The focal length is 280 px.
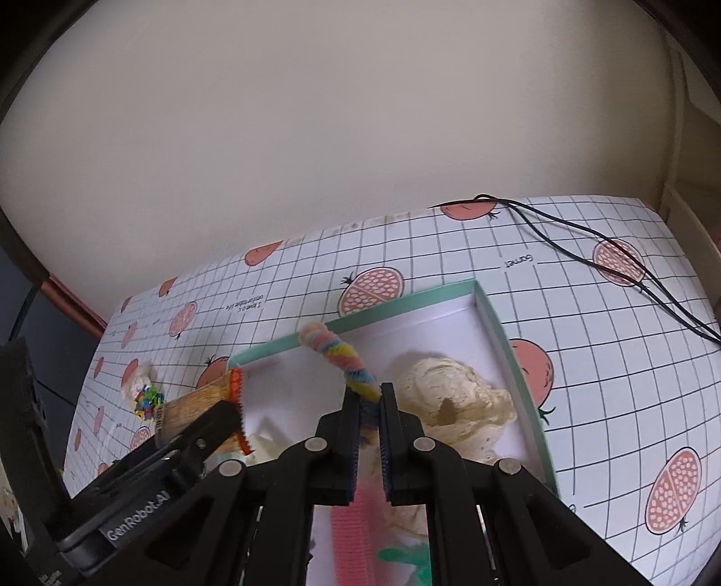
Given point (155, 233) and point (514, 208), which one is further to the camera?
point (155, 233)

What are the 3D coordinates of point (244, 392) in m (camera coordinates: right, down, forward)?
(-0.120, 0.074, 0.249)

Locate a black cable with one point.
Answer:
[586,244]

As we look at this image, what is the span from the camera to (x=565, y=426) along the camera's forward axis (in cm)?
14.1

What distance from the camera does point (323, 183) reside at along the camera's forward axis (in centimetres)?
35.2

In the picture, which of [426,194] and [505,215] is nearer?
[505,215]

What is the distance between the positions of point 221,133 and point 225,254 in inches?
9.47

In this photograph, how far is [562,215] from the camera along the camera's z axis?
233mm

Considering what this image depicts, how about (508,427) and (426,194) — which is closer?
(508,427)

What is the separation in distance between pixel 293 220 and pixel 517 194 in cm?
33.2

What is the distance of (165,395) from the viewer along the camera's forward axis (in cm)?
30.0

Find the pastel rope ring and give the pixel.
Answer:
(343, 356)

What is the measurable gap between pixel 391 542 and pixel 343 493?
12.8 centimetres

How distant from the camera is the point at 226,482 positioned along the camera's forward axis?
5.5 centimetres

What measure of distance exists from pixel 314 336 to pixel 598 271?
254 millimetres

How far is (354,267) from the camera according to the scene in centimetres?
29.6

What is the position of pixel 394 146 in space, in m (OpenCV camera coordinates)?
(0.036, -0.214, 0.298)

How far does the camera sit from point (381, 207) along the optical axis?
372mm

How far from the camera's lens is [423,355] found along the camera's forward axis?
208 millimetres
